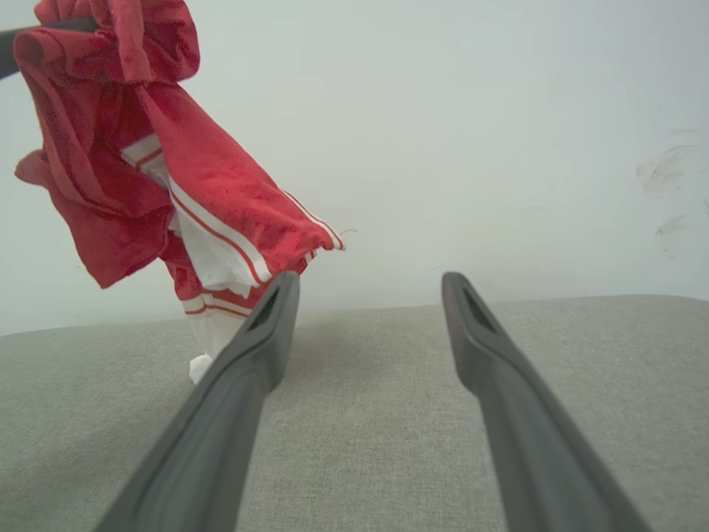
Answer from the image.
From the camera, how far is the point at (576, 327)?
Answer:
36.5 centimeters.
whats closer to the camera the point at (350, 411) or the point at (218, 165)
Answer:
The point at (218, 165).
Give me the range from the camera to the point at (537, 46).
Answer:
47.3 centimeters.
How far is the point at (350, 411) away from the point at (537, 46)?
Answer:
52.4 centimeters.
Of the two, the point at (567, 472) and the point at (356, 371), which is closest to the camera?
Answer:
The point at (567, 472).
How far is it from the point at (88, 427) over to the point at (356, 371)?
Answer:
24.5 centimeters.
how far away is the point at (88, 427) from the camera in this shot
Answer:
31.9 centimeters.
